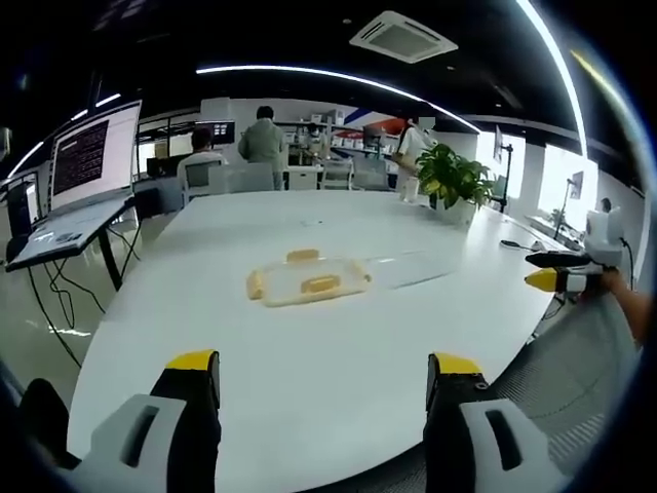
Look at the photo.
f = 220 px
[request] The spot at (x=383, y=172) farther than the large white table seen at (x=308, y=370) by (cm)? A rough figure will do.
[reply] 247 cm
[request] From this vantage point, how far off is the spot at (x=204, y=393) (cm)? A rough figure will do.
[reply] 6 cm
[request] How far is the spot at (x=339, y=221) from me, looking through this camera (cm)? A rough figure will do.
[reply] 71 cm
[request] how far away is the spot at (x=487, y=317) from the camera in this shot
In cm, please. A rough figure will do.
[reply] 29 cm
